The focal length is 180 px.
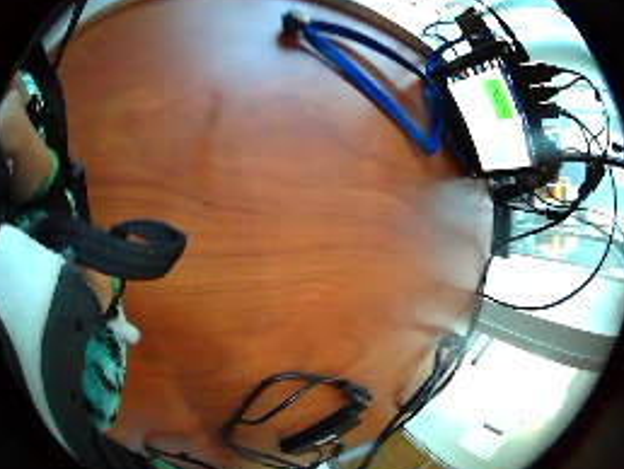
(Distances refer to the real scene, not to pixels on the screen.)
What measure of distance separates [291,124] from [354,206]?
71mm

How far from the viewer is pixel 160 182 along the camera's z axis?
8.1 centimetres

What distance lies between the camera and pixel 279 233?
0.357 ft

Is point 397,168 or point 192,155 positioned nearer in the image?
point 192,155

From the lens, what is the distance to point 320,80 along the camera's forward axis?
11.0 cm

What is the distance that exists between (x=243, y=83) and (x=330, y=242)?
0.12 meters

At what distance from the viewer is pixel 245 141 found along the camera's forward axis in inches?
3.85

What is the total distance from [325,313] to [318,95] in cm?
15.8

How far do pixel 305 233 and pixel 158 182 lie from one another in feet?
0.31

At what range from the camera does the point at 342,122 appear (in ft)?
0.38

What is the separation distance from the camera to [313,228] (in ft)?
0.38

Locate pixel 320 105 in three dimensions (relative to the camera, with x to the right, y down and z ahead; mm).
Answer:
(7, -91, 110)

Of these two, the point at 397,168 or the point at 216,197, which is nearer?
the point at 216,197

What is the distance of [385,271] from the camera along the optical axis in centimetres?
14.3

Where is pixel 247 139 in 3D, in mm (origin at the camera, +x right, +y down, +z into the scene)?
(-39, -58, 98)

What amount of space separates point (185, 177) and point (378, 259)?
0.14 meters

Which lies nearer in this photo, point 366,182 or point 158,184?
point 158,184

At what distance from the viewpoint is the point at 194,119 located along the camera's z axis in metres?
0.08

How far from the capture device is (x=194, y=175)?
0.09 metres

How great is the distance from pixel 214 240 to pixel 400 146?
0.16 metres

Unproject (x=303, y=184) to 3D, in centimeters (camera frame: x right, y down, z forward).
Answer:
(-0.5, -3.1, 11.3)
